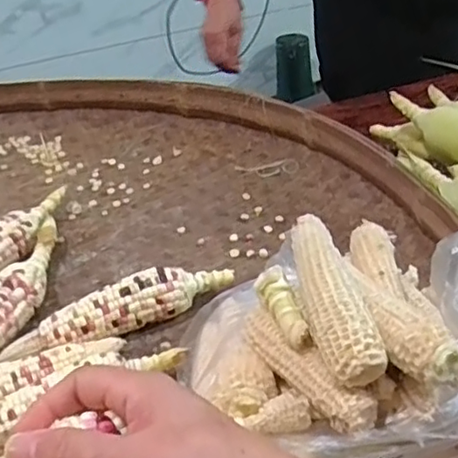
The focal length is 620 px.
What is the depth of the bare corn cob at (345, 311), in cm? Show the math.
Edge pixels: (292, 227), (370, 383)
True size ≈ 11.8 cm
Size in pixels = √((370 - 292)² + (383 - 227)²) = 174 px
Depth = focal length · true size / size in pixels = 620 · 11.8 / 174 = 42.0 cm
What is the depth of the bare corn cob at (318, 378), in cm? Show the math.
Edge pixels: (246, 323), (373, 427)
True size ≈ 10.7 cm
Size in pixels = √((373 - 246)² + (427 - 323)²) = 164 px
Depth = focal length · true size / size in pixels = 620 · 10.7 / 164 = 40.5 cm
